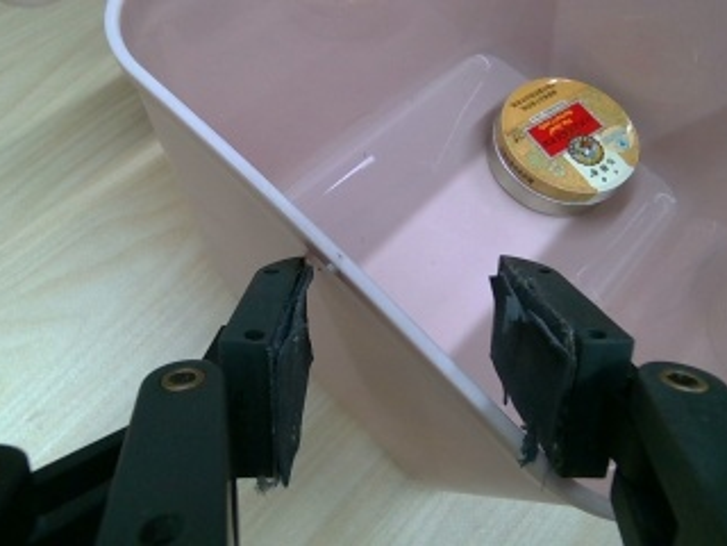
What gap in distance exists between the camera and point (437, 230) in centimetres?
23.6

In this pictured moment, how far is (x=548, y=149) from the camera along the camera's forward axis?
231 mm

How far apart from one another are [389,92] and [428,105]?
0.079ft

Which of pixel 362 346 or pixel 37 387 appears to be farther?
pixel 37 387

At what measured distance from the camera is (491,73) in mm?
278

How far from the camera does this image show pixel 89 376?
0.196 m

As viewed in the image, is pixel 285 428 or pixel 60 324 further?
pixel 60 324

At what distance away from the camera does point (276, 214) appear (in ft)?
0.316

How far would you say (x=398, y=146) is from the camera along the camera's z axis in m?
0.253

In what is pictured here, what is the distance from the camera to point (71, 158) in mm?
234

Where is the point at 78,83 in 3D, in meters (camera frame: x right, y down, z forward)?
(-0.147, -0.098, 0.252)

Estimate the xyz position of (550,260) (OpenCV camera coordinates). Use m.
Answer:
(0.090, -0.006, 0.236)

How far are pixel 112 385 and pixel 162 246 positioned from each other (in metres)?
0.063

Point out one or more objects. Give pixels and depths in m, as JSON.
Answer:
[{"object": "wall", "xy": [335, 94], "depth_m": 0.227}, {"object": "tin", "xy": [564, 142], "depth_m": 0.233}]

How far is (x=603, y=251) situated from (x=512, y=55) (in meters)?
0.121

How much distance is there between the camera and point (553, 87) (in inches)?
9.66

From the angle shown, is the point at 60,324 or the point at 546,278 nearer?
the point at 546,278

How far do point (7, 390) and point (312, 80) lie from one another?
175 mm
